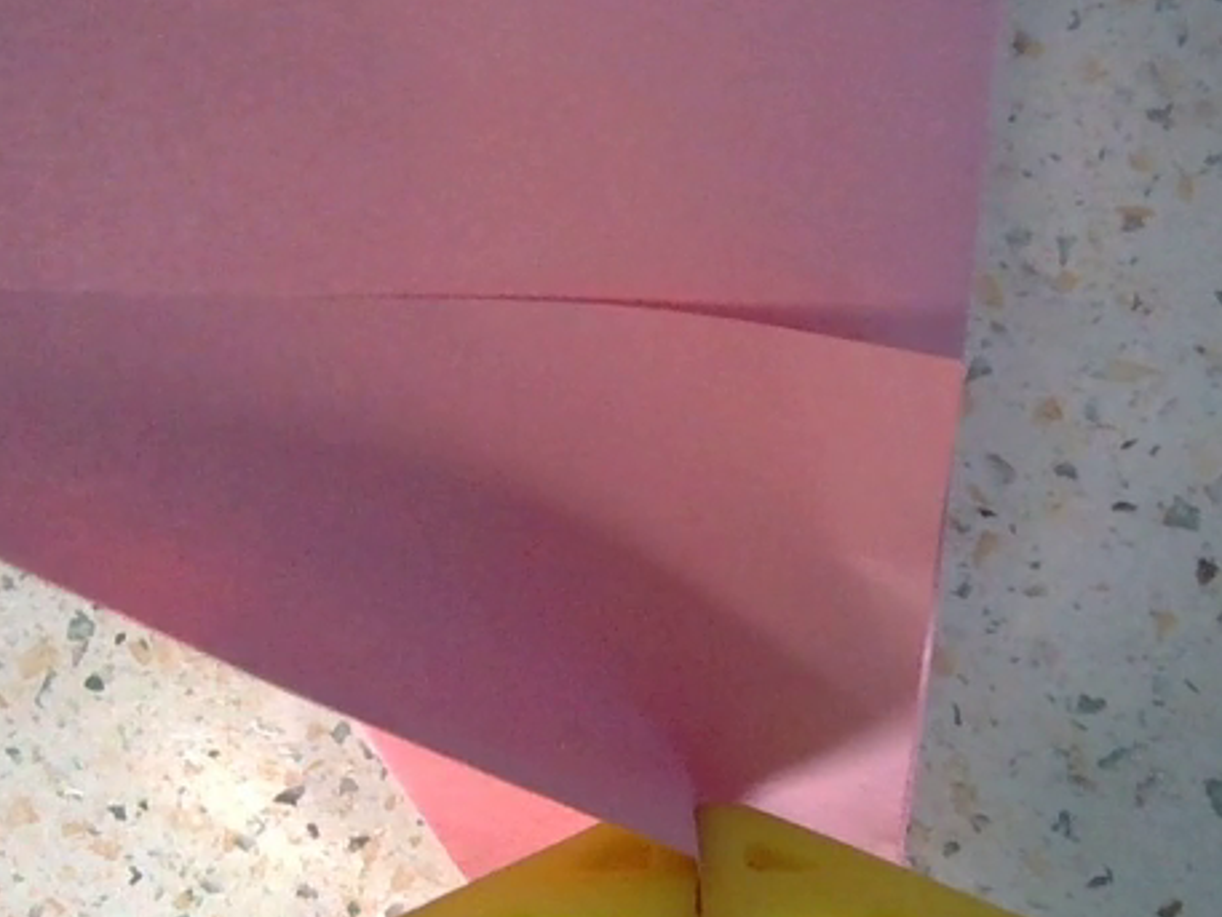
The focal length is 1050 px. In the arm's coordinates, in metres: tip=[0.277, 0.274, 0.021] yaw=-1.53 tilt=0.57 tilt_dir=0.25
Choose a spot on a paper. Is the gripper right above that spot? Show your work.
Paper: at (418, 354)
Going straight down, the gripper lands at: (716, 828)
Gap right in the image: about -0.028 m
Gap up in the image: about 0.047 m
Image right, in the arm's axes = (cos(yaw), sin(yaw)) = (cos(-1.53), sin(-1.53)) = (0.041, -0.999)
Image up, in the arm's axes = (-sin(yaw), cos(yaw)) = (0.999, 0.041)
Move = gap right * image right + gap up * image up = -0.028 * (0.041, -0.999) + 0.047 * (0.999, 0.041) = (0.046, 0.030) m
New position = tip + move = (0.277, 0.274) + (0.046, 0.030) = (0.323, 0.304) m
Distance to move = sqrt(0.046^2 + 0.030^2) = 0.055 m
Lined up (within 0.02 m)? 0.055 >= 0.02, so no
